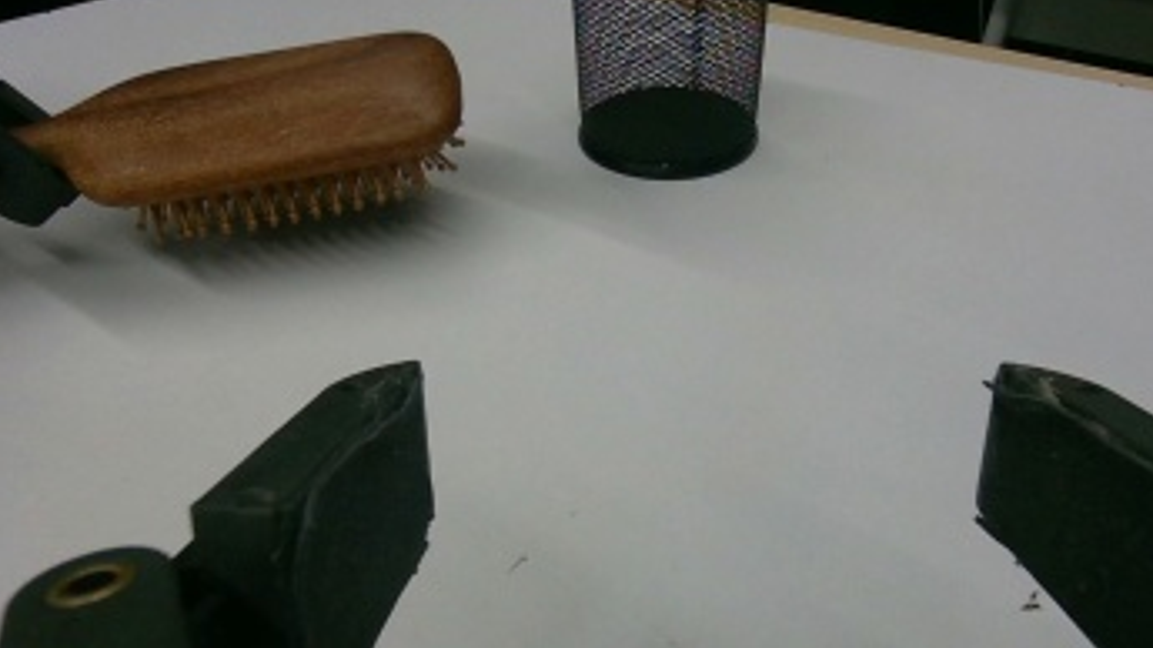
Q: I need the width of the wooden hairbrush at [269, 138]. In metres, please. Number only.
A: 0.064
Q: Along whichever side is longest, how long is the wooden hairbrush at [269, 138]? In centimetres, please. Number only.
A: 13.0
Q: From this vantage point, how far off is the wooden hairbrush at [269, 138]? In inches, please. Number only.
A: 9.6
